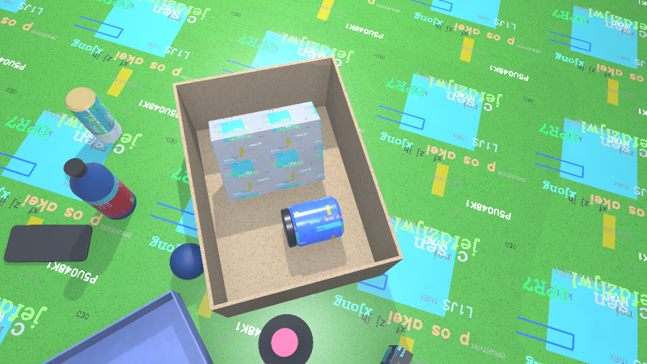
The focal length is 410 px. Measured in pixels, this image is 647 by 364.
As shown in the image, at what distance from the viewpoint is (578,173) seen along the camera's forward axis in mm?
911

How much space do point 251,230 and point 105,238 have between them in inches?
10.97

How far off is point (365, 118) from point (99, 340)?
0.677m

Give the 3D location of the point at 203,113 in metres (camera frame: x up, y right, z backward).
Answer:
(0.139, -0.243, -0.823)

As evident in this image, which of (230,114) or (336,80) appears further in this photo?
(230,114)

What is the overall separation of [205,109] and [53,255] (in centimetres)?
39.1

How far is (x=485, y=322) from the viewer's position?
77.6cm

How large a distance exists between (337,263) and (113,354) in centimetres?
42.6

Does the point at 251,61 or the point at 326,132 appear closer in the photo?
the point at 326,132

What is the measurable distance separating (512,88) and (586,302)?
50.3 centimetres

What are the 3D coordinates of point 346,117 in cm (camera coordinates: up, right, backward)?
(12.1, 4.4, -76.0)

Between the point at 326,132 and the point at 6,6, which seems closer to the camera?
the point at 326,132

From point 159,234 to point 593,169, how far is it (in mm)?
946

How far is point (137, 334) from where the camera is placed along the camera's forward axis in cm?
72.1

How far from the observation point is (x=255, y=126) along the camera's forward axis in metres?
0.720

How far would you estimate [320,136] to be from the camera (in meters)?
0.753

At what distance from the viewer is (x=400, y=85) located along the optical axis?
964mm

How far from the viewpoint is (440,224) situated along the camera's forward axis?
0.842 m

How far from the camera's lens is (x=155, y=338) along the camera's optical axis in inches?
28.38

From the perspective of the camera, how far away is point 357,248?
80.8cm

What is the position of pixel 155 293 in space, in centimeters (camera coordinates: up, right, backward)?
(-20.6, -31.0, -75.2)
